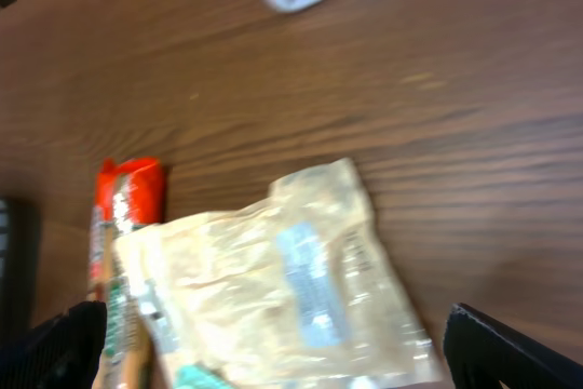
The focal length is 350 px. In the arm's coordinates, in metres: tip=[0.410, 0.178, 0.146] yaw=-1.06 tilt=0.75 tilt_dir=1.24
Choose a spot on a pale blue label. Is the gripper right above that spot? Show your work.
Pale blue label: at (321, 309)
Going straight down, the gripper lands at: (402, 269)
Error right in the image ≈ -0.044 m
Error up in the image ≈ -0.025 m
Image right, in the arm's axes = (cos(yaw), sin(yaw)) = (cos(-1.06), sin(-1.06)) = (0.489, -0.872)
Image up, in the arm's axes = (-sin(yaw), cos(yaw)) = (0.872, 0.489)
Move = error right × image right + error up × image up = -0.044 × (0.489, -0.872) + (-0.025) × (0.872, 0.489) = (-0.043, 0.026) m
New position = tip + move = (0.410, 0.178) + (-0.043, 0.026) = (0.367, 0.204) m
Distance to move = √((-0.043)² + 0.026²) = 0.050 m
Lined up (within 0.02 m)? 0.050 ≥ 0.02, so no
